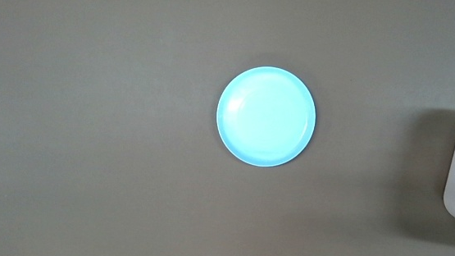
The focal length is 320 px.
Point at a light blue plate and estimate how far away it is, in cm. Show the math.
Pixel: (266, 108)
Edges: (266, 66), (266, 166)
Apparent span = 166 - 66 = 100 px
Real span: about 18.5 cm
Depth = focal length * real span / apparent span = 320 * 18.5 / 100 = 59.2 cm
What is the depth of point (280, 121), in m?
0.607
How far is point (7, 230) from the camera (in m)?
0.677
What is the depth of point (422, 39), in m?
0.581
